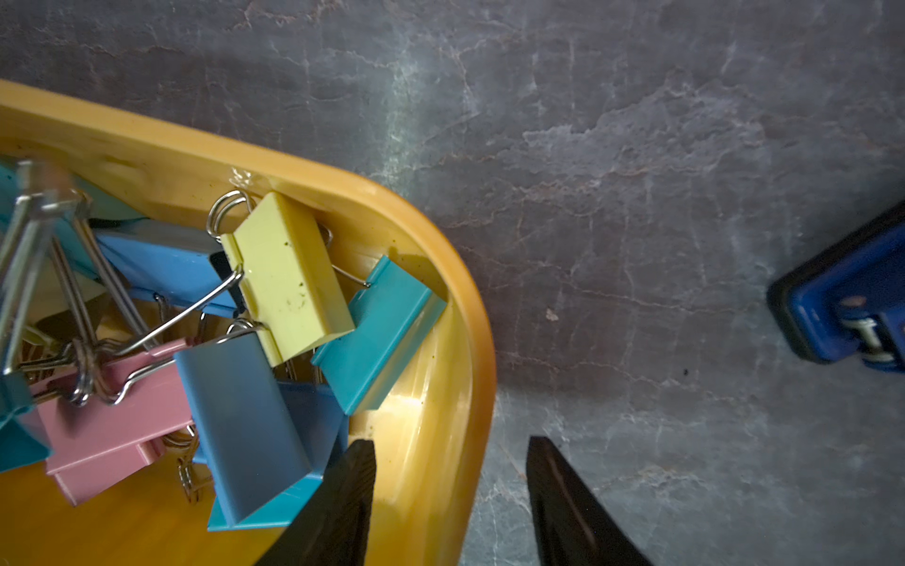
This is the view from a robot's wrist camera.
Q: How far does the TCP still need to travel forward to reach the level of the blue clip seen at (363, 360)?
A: roughly 29 mm
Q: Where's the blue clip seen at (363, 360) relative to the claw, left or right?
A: left
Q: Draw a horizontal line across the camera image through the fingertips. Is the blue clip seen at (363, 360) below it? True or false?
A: false
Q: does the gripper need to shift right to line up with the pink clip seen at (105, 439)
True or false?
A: false
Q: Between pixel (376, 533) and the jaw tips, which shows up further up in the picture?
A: the jaw tips
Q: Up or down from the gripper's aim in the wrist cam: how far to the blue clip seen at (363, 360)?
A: 11 mm up
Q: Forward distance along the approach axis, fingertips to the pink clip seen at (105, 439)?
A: roughly 15 mm
